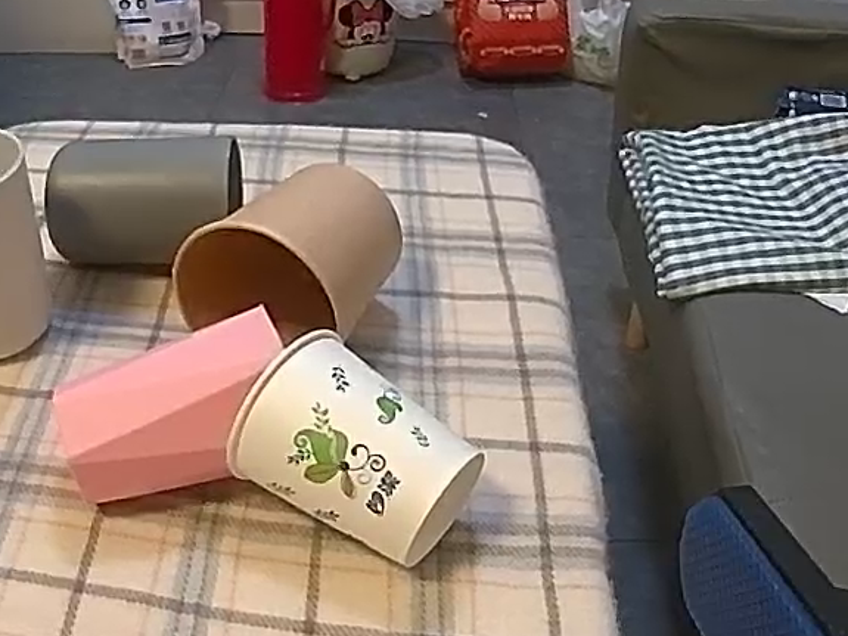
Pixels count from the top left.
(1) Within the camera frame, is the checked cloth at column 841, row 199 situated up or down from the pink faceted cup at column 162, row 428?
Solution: up
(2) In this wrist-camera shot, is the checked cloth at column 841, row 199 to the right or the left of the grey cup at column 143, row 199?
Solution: right
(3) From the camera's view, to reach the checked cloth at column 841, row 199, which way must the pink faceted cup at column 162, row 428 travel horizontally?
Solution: right
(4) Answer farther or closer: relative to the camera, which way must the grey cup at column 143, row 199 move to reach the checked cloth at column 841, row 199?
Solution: farther
